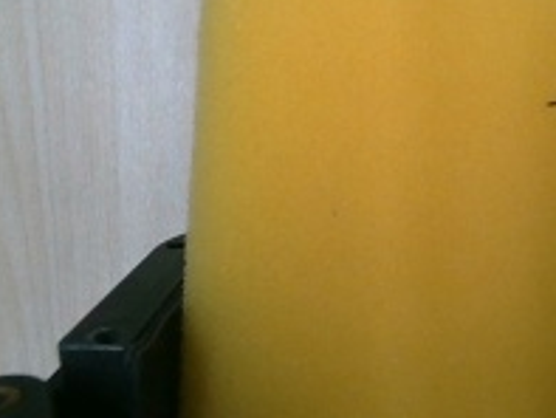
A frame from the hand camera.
Question: Do you think the spot at x=100, y=264 or the spot at x=303, y=49 is closer to the camera?
(A) the spot at x=100, y=264
(B) the spot at x=303, y=49
Answer: B

Question: If you stretched a string from the spot at x=388, y=117 straight to the spot at x=196, y=18, how long would it be?
(A) 13.2 cm
(B) 24.3 cm
Answer: A

Question: Give me the range from the camera to the spot at x=458, y=402.
(A) 3.6 cm
(B) 5.9 cm
Answer: B

